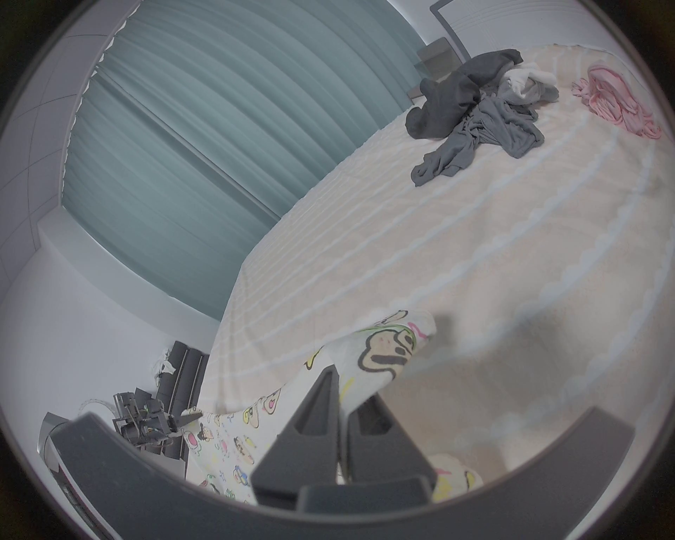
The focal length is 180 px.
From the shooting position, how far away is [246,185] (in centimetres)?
116.6

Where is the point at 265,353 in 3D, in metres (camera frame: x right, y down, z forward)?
(-0.155, 0.180, 0.360)

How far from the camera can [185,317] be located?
5.639 ft

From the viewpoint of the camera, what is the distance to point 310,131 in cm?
100.8

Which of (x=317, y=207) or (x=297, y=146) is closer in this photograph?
(x=317, y=207)

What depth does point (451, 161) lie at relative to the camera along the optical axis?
0.849 ft

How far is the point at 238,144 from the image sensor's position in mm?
974

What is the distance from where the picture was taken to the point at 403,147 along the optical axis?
0.466 meters

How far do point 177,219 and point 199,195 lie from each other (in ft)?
1.120

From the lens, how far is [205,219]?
126.7cm

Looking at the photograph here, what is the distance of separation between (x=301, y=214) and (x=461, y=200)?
2.275ft

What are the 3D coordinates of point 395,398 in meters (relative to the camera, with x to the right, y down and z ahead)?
(0.058, 0.127, 0.153)

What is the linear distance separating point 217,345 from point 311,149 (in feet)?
4.129

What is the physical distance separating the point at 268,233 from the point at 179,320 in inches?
66.08

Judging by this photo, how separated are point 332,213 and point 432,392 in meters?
0.512

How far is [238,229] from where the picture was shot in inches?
54.22

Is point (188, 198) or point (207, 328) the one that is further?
point (207, 328)

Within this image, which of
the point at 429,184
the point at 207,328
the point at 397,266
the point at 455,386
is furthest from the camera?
the point at 207,328

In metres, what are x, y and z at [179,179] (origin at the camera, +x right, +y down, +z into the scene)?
(-1.192, -0.685, 1.013)

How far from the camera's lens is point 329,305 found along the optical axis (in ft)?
1.005

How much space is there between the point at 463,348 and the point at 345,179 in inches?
26.13

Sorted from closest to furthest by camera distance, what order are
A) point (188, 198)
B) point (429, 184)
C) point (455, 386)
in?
point (455, 386) < point (429, 184) < point (188, 198)
